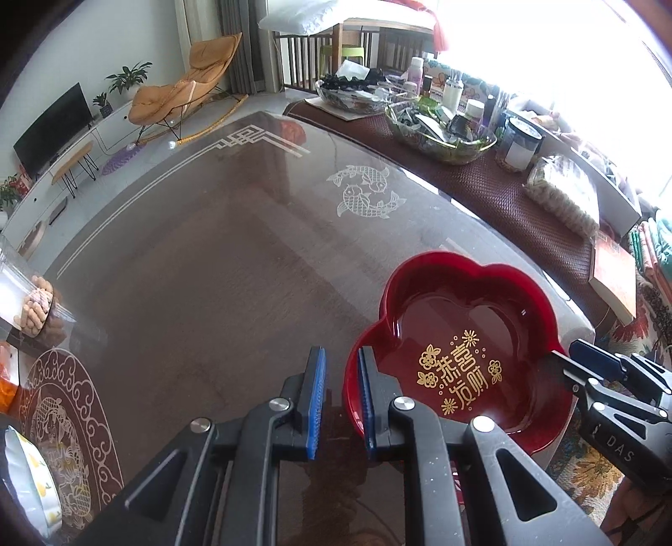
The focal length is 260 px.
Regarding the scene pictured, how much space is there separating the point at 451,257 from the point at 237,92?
101.06 inches

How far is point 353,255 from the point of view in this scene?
0.829 ft

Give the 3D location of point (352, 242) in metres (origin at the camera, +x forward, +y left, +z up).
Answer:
(0.261, -0.013, 0.047)

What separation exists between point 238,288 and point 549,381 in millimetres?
278

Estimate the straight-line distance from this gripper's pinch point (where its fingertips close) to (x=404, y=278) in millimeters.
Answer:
81

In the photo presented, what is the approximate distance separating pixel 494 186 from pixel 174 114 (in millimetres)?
1747

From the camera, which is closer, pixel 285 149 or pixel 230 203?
pixel 230 203

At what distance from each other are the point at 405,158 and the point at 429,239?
0.294 m

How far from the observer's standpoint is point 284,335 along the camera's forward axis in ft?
0.698

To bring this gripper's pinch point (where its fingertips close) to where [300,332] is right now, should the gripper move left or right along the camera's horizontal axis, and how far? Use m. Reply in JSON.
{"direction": "left", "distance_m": 0.032}

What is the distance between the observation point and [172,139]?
4.183 feet

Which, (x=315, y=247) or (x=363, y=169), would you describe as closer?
(x=315, y=247)

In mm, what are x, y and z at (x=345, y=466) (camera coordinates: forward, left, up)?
(161, -5, -134)

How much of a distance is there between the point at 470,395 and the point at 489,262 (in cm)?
15.5

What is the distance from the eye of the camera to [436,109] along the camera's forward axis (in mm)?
471

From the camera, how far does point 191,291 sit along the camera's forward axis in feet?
0.759

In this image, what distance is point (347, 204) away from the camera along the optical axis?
0.288m

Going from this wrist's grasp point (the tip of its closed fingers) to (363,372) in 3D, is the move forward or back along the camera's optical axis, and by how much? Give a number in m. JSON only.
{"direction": "back", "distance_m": 0.034}

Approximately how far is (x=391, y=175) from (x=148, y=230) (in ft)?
1.121

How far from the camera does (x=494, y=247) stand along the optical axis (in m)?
0.261

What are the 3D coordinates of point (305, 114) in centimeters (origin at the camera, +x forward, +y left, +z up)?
(58.1, 9.1, 47.0)

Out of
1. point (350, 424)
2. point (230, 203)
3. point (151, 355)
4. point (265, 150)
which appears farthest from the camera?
point (265, 150)

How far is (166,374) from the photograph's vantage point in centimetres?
18.9

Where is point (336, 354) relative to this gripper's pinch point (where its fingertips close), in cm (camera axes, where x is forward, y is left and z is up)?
(7.5, 0.2, -1.9)

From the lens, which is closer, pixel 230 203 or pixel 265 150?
pixel 230 203

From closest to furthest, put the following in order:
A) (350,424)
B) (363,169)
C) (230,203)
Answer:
1. (350,424)
2. (230,203)
3. (363,169)

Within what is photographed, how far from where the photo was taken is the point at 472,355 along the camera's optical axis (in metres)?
0.179
